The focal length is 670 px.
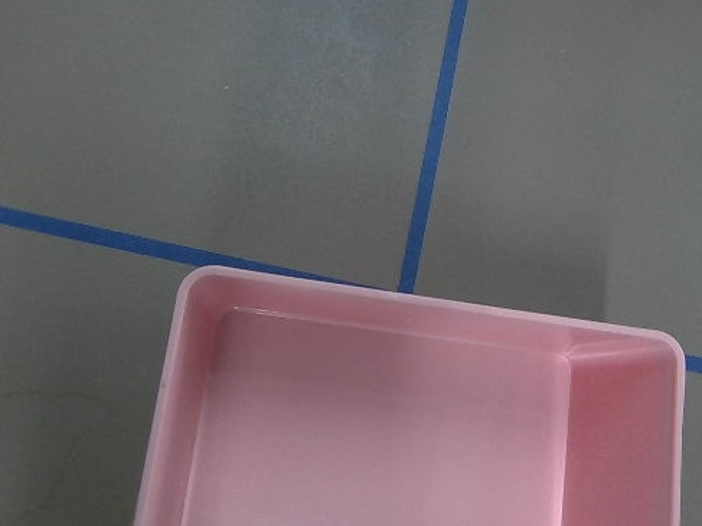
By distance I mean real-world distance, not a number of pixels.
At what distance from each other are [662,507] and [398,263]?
0.194 meters

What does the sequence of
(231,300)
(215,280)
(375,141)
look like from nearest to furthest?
(215,280) → (231,300) → (375,141)

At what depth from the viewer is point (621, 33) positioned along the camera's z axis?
18.16 inches

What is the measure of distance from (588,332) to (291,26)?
0.266m

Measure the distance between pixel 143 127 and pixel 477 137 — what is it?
0.213 meters

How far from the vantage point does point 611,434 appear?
0.371m

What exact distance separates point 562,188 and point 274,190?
190 millimetres

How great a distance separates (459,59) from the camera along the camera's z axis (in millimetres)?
443

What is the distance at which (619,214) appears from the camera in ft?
1.449

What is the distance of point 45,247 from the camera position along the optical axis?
1.293 feet

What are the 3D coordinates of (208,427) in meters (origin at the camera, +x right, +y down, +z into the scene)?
(-0.081, 0.094, 0.389)

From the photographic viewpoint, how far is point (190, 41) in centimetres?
42.2

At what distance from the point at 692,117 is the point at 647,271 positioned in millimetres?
119

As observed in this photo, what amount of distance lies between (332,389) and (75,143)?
0.702 feet

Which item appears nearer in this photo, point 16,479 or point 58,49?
point 16,479

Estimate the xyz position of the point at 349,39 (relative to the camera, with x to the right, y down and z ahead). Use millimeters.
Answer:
(-1, -148, 435)

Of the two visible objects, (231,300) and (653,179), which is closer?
(231,300)

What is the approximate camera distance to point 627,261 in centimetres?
43.8

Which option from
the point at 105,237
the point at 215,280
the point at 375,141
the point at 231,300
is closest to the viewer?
the point at 215,280

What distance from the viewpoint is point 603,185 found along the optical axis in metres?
0.443

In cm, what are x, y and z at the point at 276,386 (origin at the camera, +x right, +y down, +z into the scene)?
(-4.4, 7.3, 39.7)

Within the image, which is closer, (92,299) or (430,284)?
(92,299)

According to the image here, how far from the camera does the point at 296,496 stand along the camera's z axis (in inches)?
15.36
